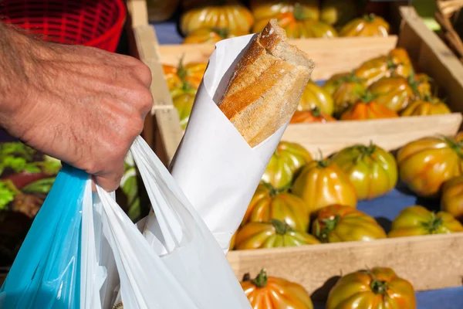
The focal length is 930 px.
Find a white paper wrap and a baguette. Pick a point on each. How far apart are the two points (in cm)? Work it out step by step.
White paper wrap: pixel (217, 152), depth ≈ 109.5 cm
Baguette: pixel (265, 86), depth ≈ 113.2 cm
Gap across the image ≈ 9.9 cm
Depth gap = 113.2 − 109.5 = 3.7 cm
Straight-line distance = √(gap across the image² + depth gap²) = √(9.9² + 3.7²) = 10.6 cm
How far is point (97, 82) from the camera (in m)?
0.990
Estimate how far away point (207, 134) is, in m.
1.094
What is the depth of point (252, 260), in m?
1.543
